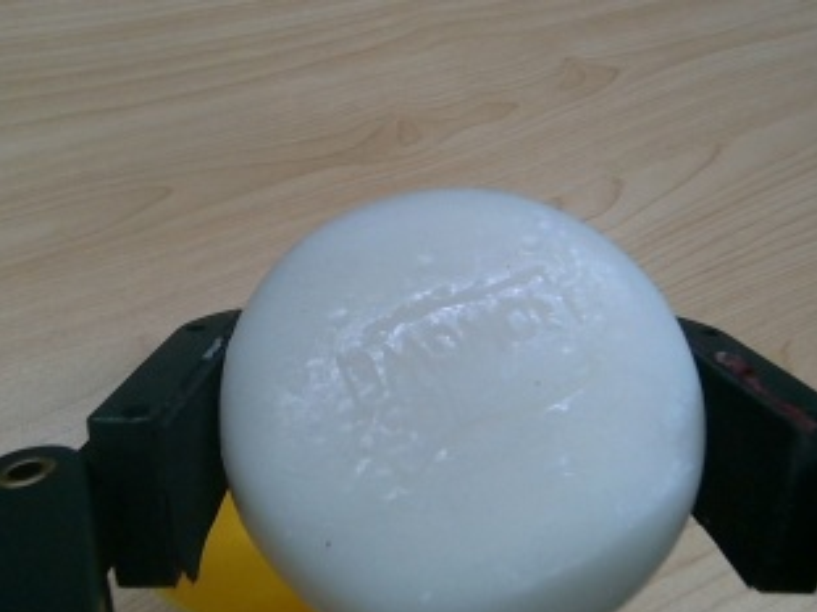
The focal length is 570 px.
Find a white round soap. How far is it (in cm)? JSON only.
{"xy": [461, 405], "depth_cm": 7.1}
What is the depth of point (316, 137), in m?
0.246
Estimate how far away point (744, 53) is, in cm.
31.4
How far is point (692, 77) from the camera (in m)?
0.299
